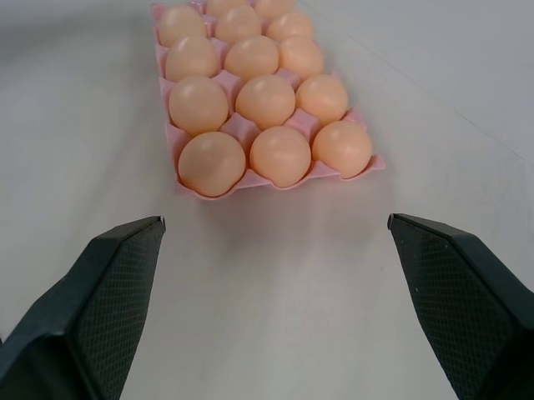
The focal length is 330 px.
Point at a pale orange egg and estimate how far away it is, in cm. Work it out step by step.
Pixel: (212, 162)
Opposite edges: (196, 192), (228, 135)
Size in the image = √((228 − 196)² + (192 − 135)²) = 65 px
Actual size ≈ 3.7 cm
Distance from the camera = focal length × actual size ÷ size in the image = 330 × 3.7 ÷ 65 = 18.8 cm
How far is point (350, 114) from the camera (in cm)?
23.1
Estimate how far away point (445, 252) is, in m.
0.073
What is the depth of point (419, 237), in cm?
8.6
